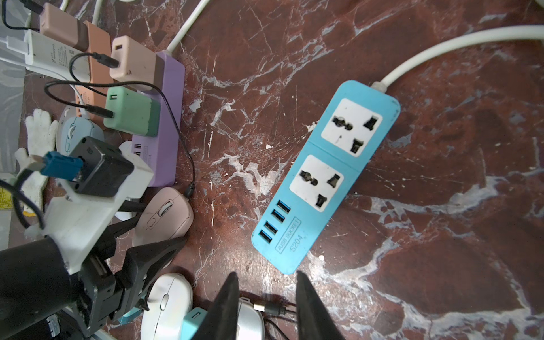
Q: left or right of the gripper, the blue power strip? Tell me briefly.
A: The blue power strip? right.
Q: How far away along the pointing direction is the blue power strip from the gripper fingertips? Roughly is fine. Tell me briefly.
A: Approximately 0.08 metres.
